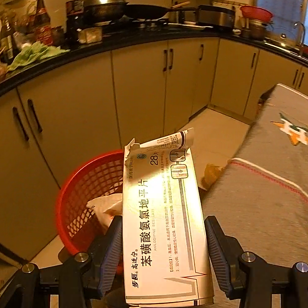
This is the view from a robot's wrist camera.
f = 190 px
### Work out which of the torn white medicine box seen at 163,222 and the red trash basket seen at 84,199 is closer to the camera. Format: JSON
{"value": "torn white medicine box"}

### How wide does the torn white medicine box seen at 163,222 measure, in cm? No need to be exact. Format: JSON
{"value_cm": 5}

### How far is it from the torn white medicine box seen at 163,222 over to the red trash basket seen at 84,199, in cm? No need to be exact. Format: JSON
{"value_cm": 24}

